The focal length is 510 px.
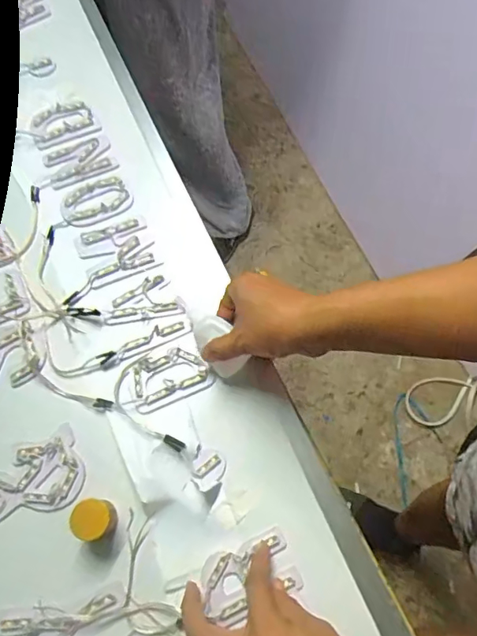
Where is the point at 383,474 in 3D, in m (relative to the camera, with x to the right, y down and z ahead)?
(0.345, 0.373, 1.216)

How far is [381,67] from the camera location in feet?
5.43

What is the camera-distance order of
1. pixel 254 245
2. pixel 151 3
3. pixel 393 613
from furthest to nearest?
pixel 254 245
pixel 151 3
pixel 393 613

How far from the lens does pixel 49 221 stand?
583 mm

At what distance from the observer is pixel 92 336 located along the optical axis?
533 mm

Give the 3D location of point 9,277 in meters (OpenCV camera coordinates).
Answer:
(-0.249, -0.044, 0.554)

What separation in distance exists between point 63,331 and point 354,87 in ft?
5.00

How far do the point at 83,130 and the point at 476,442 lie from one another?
62.2 cm

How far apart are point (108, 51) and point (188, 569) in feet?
2.04

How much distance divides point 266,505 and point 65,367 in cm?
24.1

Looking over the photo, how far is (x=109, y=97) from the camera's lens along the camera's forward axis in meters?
0.64

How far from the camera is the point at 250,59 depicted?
5.520 feet

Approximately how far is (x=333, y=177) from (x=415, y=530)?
151.6 centimetres

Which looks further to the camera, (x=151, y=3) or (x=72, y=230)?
(x=151, y=3)

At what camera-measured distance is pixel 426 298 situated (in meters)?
0.37

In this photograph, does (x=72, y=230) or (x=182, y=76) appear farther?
(x=182, y=76)

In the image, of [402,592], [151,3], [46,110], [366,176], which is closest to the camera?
[46,110]

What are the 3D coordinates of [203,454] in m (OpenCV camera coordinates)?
(-0.034, 0.130, 0.488)

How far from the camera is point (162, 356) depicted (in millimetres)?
524

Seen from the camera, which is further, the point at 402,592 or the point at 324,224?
the point at 324,224

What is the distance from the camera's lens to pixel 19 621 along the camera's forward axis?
439mm

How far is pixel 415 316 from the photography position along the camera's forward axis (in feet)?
1.22

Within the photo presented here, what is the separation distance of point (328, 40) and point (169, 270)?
1.38 metres
